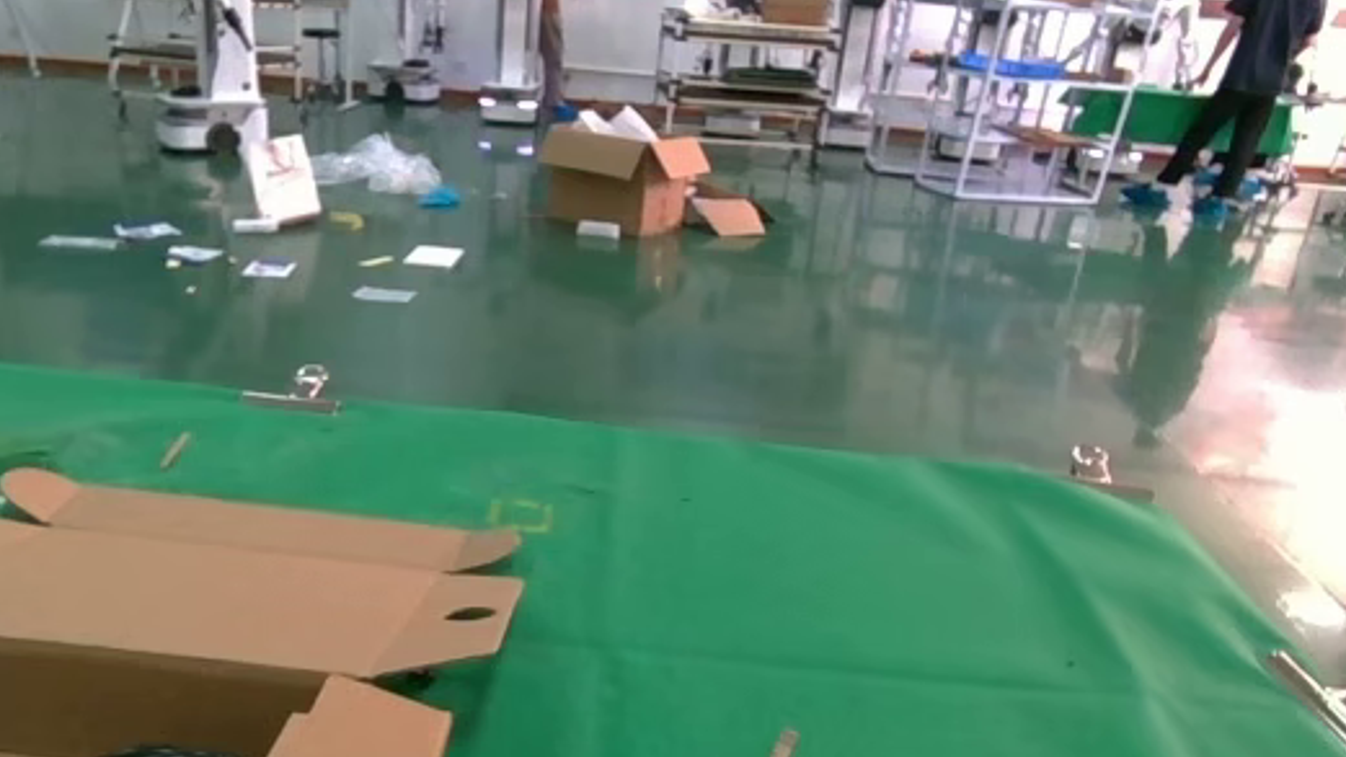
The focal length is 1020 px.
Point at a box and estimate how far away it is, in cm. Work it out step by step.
Pixel: (623, 182)
Endpoints: (551, 176), (685, 191)
Size in the image = sqrt((685 - 551)^2 + (191 - 176)^2) = 135 px
Actual size: about 54.6 cm
Distance from the camera = focal length * actual size / size in the image = 1020 * 54.6 / 135 = 412.5 cm
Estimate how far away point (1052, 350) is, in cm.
321.5
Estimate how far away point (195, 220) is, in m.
3.804
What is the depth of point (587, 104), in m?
5.594
